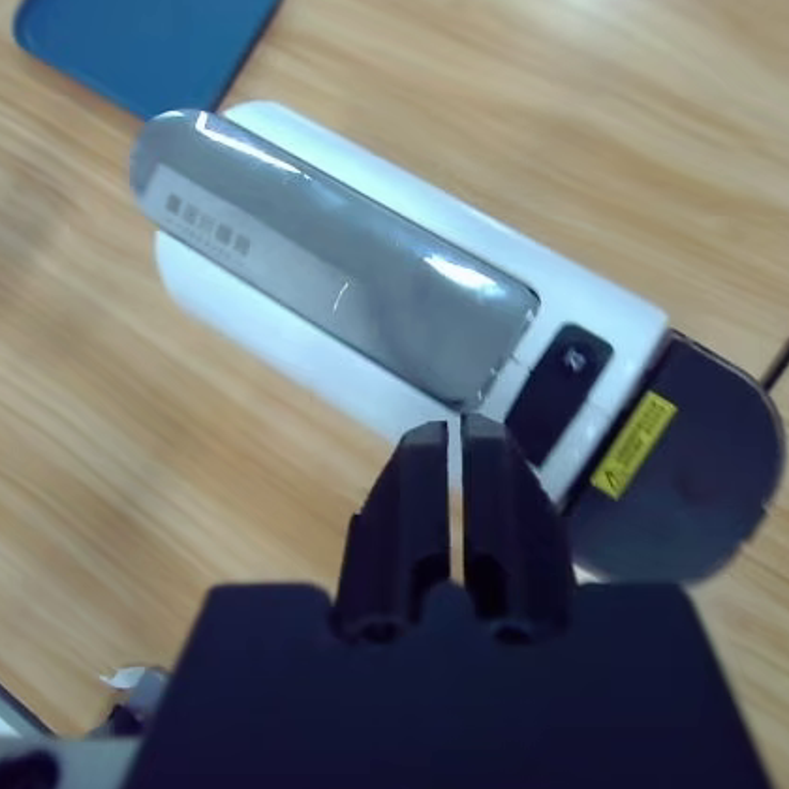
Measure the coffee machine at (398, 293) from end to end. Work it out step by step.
Actual size ≈ 28.4 cm
Endpoints: (145, 129), (755, 525)
Apparent size = √((755 - 145)² + (525 - 129)²) = 727 px
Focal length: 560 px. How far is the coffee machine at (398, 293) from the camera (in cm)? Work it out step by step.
Depth = focal length · actual size / apparent size = 560 · 28.4 / 727 = 21.9 cm
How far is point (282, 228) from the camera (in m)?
0.204
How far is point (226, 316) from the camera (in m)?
0.227
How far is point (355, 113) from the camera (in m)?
0.439
